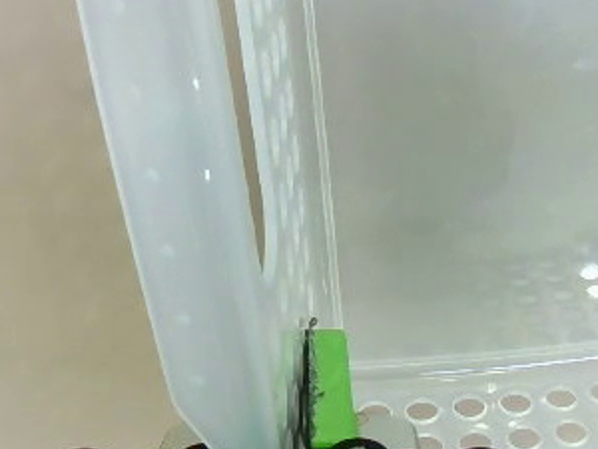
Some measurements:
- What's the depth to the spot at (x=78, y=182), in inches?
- Approx. 7.3 inches
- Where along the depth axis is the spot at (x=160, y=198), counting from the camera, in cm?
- Approx. 8.7 centimetres
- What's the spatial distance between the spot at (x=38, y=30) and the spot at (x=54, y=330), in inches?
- Approx. 3.6 inches
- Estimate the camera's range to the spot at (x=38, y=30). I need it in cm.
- Approx. 16.6 centimetres
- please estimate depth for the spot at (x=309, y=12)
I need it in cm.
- Approx. 16.5 centimetres
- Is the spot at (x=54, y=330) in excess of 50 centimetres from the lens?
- No
